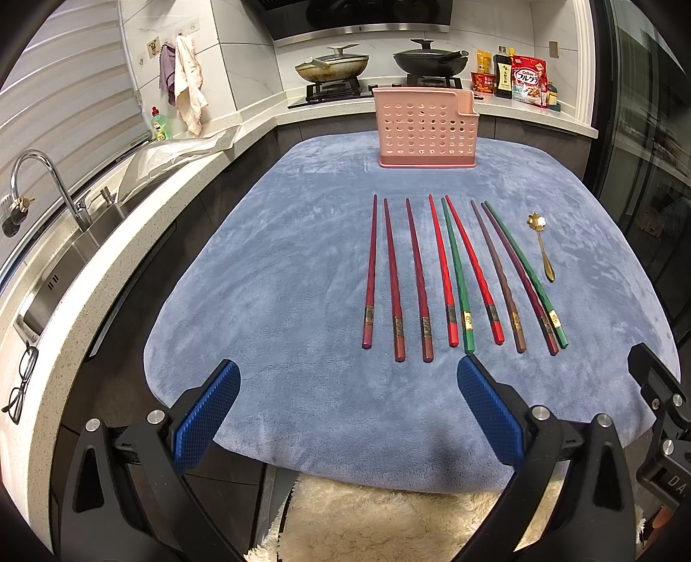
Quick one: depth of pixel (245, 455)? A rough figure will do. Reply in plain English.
The distance between the lens and pixel (245, 455) is 7 inches.

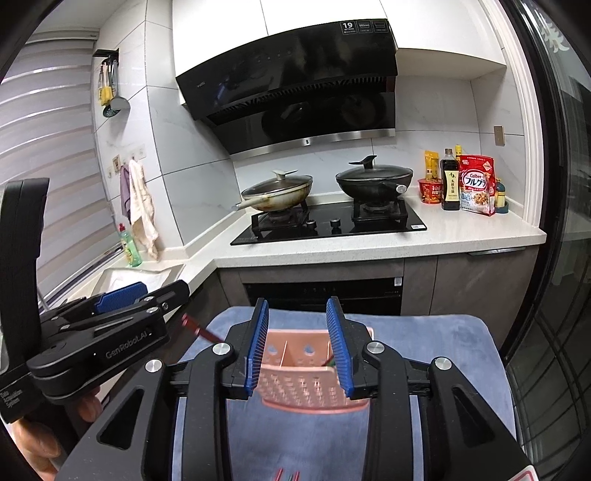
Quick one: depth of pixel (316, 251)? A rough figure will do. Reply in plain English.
The distance between the lens and pixel (316, 251) is 29 inches.

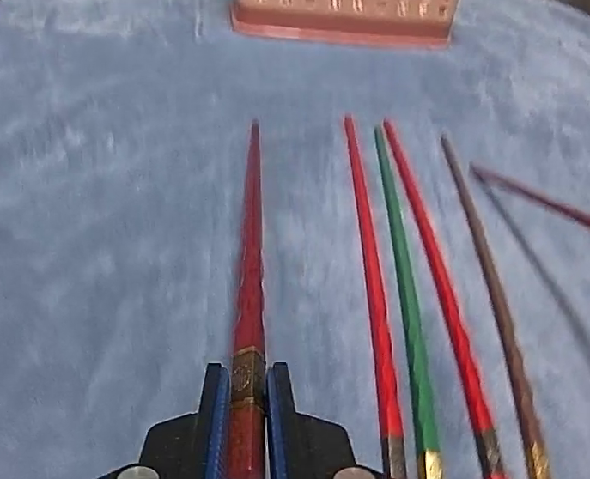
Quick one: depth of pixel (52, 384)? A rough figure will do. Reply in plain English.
The distance between the lens and pixel (52, 384) is 7 inches.

